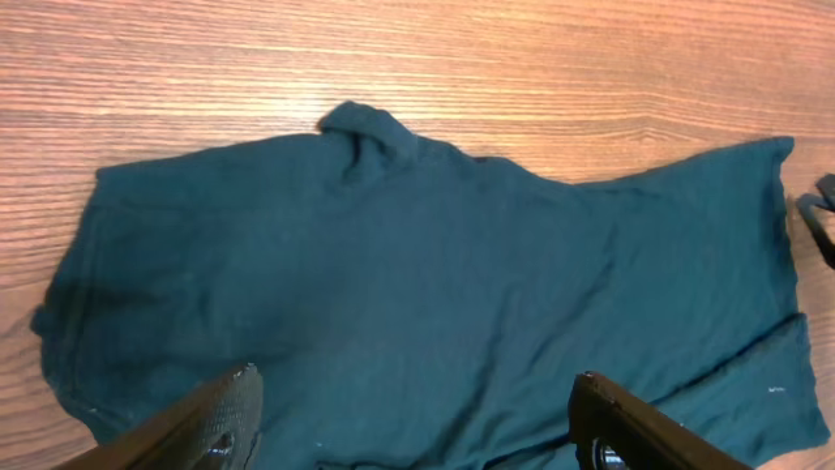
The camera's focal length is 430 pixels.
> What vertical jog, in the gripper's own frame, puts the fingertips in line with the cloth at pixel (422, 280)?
down 8.5 cm
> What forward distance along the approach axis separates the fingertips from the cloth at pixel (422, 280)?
18.0 cm
